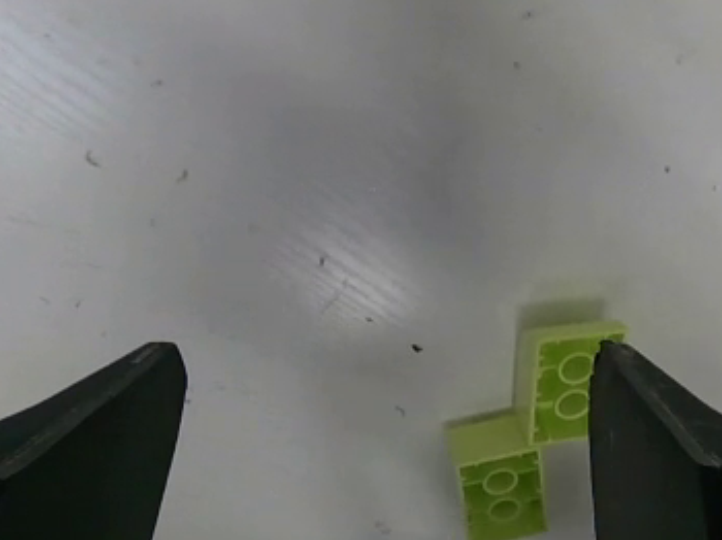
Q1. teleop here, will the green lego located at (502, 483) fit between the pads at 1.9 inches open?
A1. Yes.

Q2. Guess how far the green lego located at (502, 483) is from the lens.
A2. It's roughly 11.8 inches from the lens.

